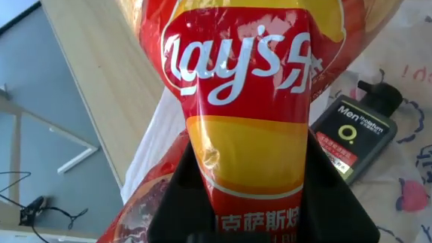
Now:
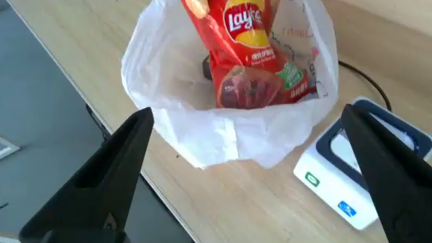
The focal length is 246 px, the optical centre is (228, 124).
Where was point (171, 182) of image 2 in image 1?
out of view
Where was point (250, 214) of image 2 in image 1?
out of view
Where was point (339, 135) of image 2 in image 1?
out of view
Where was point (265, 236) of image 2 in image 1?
out of view
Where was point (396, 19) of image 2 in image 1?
out of view
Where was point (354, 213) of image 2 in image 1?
out of view
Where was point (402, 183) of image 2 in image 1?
on the gripper
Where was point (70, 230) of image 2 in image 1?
on the gripper
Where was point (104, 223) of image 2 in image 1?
on the gripper
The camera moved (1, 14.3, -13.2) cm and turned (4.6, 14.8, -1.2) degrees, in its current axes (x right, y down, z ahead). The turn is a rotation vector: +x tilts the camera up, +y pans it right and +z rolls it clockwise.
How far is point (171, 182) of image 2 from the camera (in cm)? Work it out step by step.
Match in image 1: out of view, so can't triangulate
Depth ≈ 31.3 cm
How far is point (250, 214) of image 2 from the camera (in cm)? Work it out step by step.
Match in image 1: out of view, so can't triangulate
Depth ≈ 28.7 cm
